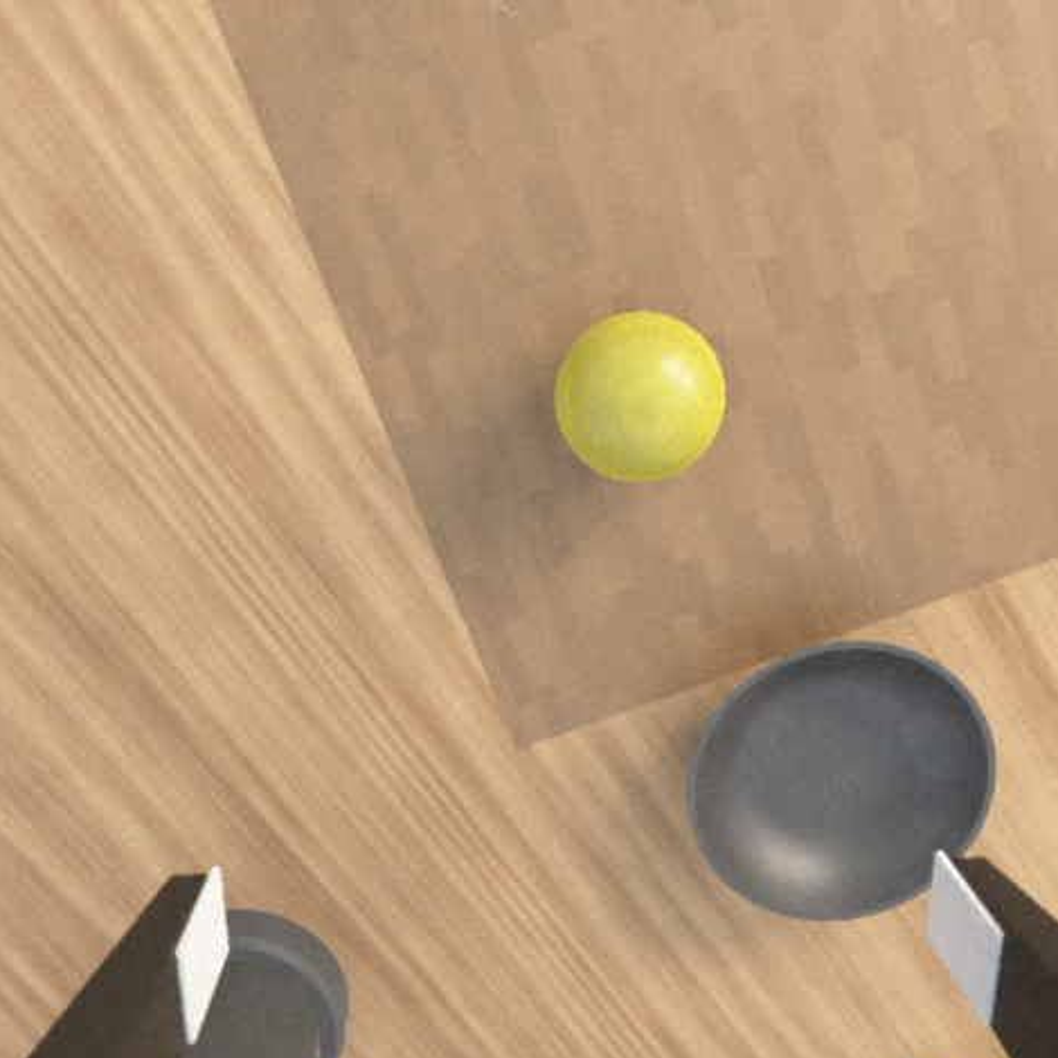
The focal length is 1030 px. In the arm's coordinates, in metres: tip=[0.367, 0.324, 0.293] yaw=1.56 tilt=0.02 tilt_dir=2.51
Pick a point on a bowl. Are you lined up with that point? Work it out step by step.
Bowl: pixel (840, 779)
Where the gripper would land: (509, 471)
Gap right in the picture ≈ 0.130 m
Gap up in the picture ≈ -0.129 m
Picture right, in the arm's axes = (cos(yaw), sin(yaw)) = (cos(1.56), sin(1.56)) = (0.011, 1.000)
Picture up, in the arm's axes = (-sin(yaw), cos(yaw)) = (-1.000, 0.011)
Move = gap right × picture right + gap up × picture up = 0.130 × (0.011, 1.000) + (-0.129) × (-1.000, 0.011) = (0.130, 0.129) m
New position = tip + move = (0.367, 0.324) + (0.130, 0.129) = (0.497, 0.453) m
Distance to move = √(0.130² + 0.129²) = 0.183 m
Lined up (within 0.02 m)? 0.183 ≥ 0.02, so no
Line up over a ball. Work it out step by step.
Ball: pixel (640, 397)
Where the gripper would land: (509, 471)
Gap right in the picture ≈ 0.039 m
Gap up in the picture ≈ 0.033 m
Picture right, in the arm's axes = (cos(yaw), sin(yaw)) = (cos(1.56), sin(1.56)) = (0.011, 1.000)
Picture up, in the arm's axes = (-sin(yaw), cos(yaw)) = (-1.000, 0.011)
Move = gap right × picture right + gap up × picture up = 0.039 × (0.011, 1.000) + 0.033 × (-1.000, 0.011) = (-0.033, 0.039) m
New position = tip + move = (0.367, 0.324) + (-0.033, 0.039) = (0.334, 0.363) m
Distance to move = √((-0.033)² + 0.039²) = 0.051 m
Lined up before moving (within 0.02 m)? 0.051 ≥ 0.02, so no
